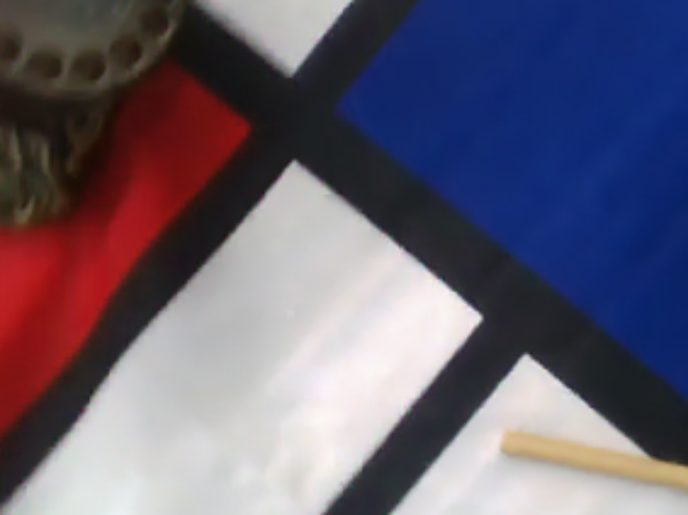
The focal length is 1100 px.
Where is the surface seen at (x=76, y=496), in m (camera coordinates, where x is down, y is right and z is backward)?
(0.092, -0.102, -0.442)

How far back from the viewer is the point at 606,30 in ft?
1.37

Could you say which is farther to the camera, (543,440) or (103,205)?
(103,205)

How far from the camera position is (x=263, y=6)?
17.40 inches

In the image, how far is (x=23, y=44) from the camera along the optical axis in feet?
1.20

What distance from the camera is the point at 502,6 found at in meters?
0.43

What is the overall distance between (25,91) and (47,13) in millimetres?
27

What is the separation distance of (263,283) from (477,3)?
13.8cm

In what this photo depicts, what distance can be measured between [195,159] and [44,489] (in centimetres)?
14.0

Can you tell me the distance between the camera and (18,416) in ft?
1.47

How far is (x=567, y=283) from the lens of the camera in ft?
1.37

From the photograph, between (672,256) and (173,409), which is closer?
(672,256)

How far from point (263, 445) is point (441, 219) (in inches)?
4.38

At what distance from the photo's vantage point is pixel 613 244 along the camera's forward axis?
415 millimetres

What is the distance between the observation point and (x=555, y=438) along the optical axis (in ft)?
1.36

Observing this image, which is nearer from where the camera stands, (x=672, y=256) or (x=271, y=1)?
(x=672, y=256)

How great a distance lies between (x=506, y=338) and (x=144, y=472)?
14.9 cm

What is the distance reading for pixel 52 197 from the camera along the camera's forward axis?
42.4 centimetres

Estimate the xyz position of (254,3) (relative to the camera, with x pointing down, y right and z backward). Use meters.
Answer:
(-0.100, -0.035, -0.443)

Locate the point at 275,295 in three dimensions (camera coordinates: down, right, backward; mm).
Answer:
(15, -26, -436)

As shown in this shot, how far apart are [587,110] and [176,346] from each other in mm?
185
